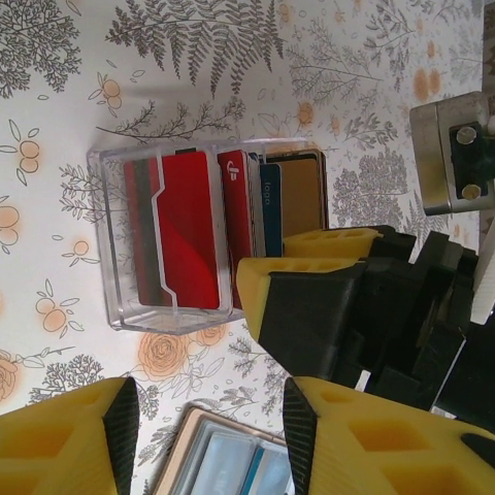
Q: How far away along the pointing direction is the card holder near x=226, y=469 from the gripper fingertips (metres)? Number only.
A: 0.123
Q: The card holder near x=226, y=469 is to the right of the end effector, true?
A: yes
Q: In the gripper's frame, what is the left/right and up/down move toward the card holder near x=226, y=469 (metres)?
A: 0.014 to the right and 0.202 down
